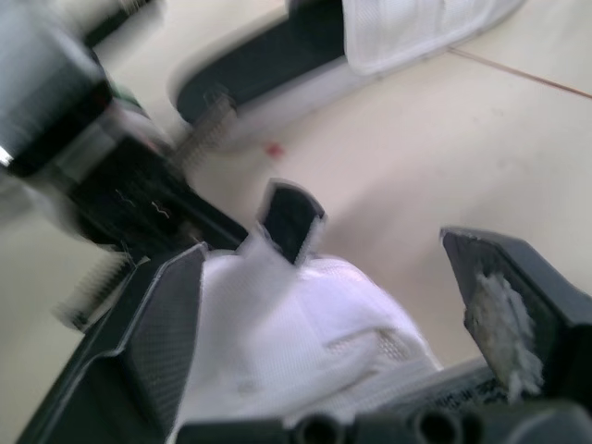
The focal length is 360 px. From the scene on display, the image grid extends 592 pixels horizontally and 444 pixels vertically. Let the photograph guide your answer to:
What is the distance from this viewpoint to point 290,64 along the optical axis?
0.677 ft

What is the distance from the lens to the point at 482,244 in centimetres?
8.1

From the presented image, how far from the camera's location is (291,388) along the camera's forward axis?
0.339 ft

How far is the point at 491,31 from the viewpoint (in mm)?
221

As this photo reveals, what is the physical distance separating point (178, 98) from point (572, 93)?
21.5 centimetres

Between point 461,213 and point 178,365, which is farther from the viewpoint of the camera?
point 461,213

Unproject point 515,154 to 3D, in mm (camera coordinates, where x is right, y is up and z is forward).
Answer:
(107, 34, 173)

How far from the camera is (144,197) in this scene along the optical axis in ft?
0.43

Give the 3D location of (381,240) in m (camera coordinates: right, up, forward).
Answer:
(0.039, -0.007, 0.164)

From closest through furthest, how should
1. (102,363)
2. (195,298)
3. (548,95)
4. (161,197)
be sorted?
(102,363) → (195,298) → (161,197) → (548,95)

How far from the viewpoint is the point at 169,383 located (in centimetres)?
7.1

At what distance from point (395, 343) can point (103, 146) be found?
0.380ft

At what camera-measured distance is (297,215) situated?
115 mm

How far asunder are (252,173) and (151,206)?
7.9cm

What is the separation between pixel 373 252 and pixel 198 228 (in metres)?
0.08

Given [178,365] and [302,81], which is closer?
[178,365]

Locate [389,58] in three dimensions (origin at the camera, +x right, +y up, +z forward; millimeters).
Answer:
(56, 100, 214)

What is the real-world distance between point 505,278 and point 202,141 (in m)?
0.13

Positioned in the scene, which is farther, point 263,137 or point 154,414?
point 263,137

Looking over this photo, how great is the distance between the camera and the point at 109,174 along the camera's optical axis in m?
0.13

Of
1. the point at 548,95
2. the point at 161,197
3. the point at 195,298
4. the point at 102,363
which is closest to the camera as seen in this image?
the point at 102,363

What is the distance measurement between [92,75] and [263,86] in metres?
0.11

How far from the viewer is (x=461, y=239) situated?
0.303 ft
